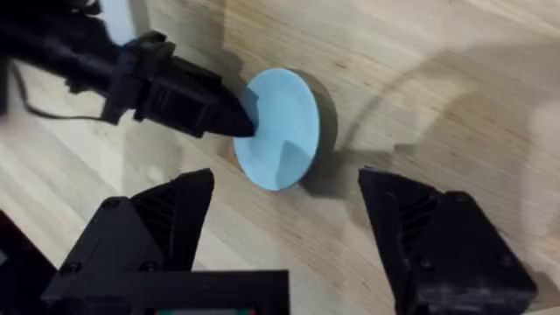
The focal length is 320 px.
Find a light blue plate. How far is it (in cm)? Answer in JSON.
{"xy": [275, 154], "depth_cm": 31.0}
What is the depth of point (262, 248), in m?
0.355
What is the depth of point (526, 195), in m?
0.240
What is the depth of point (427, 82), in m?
0.260
